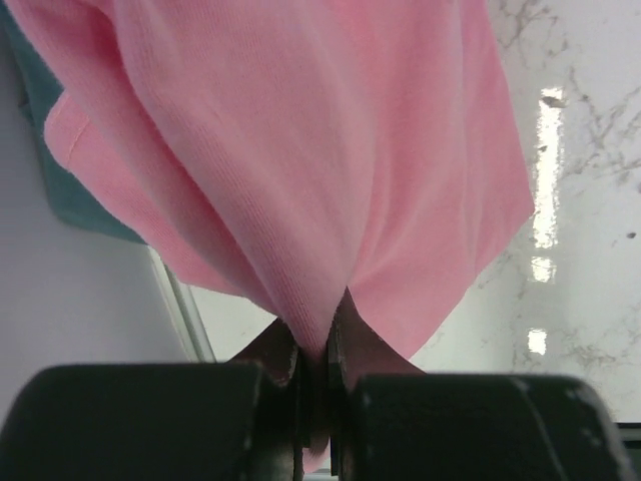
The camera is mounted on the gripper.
From this vantage point, how far off is the point at x=56, y=354? In inches, please.
Answer:
11.1
Estimate how far from the lens the point at x=158, y=260 is. In inches, please.
Answer:
14.5
How far does the camera sit from the point at x=447, y=367? In inches, please.
Answer:
13.4
The point at x=447, y=367 to the point at x=48, y=227, how far? In inches, please.
Answer:
13.2
Compute the depth difference, the point at x=553, y=340 minus the point at x=10, y=366. In inches, please.
Answer:
2.6
Find the real distance, not the image one, between the point at x=553, y=340 and the point at x=158, y=260. In inches, please.
Answer:
13.8
What's the depth to the point at x=246, y=404? In inches, please.
Answer:
1.3
I'm wondering how far the point at x=10, y=366 is from the point at x=56, y=354. In inches, please.
Answer:
1.3
